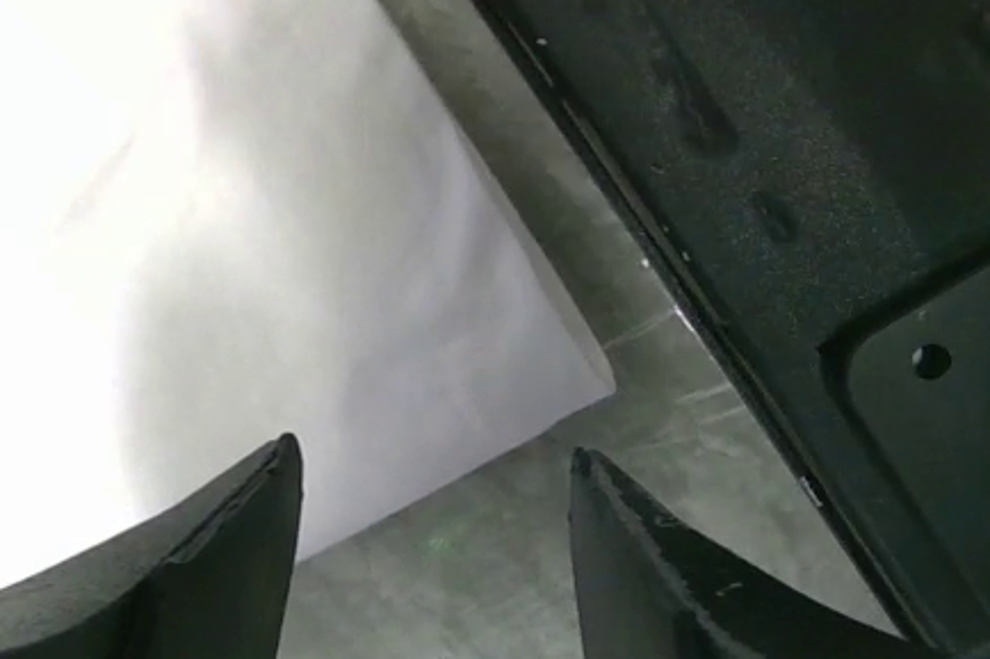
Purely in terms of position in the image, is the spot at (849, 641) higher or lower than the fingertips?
Lower

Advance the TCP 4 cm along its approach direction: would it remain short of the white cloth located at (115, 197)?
Yes

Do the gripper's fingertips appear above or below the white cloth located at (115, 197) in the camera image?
Below

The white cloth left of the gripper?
Yes

